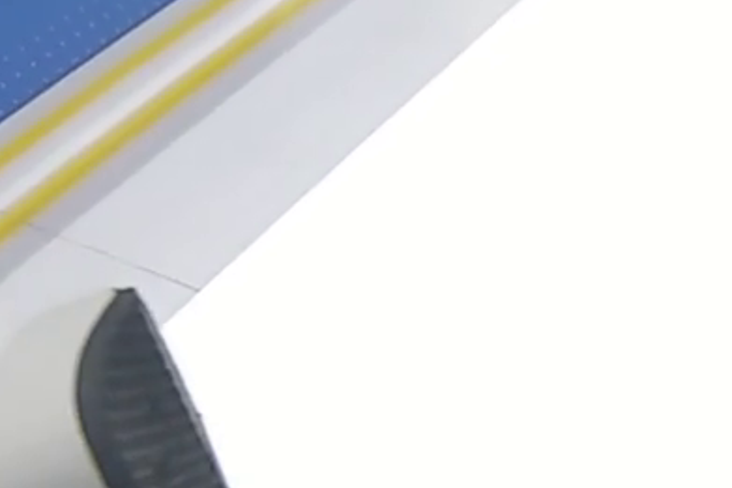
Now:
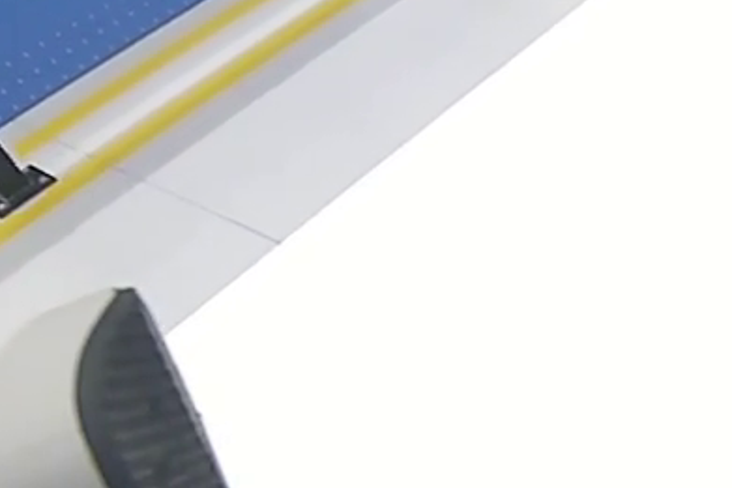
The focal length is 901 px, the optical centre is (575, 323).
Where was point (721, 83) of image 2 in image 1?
[606, 138]
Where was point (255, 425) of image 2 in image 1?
out of view
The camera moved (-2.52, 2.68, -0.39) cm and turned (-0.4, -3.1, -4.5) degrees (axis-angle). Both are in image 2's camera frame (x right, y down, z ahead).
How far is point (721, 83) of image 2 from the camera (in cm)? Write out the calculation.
In image 1: (606, 138)
Lens distortion: small
Corrected for the turn = (606, 138) rotated by (0.4, 3.1, 4.5) degrees = (670, 136)
Disparity in y = 136 - 83 = 53 px
Pixels from centre = 136 - 323 = -187 px
Depth = (focal length * move down - pixels from centre * move ahead) / disparity = (901 * 2.68 - (-187) * (-0.39)) / 53 = (2414.68 - 72.93) / 53 = 2341.75 / 53 = 44.2 cm
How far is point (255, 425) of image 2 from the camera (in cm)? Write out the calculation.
In image 1: out of view, so can't triangulate
Depth by eye ~ 34.7 cm
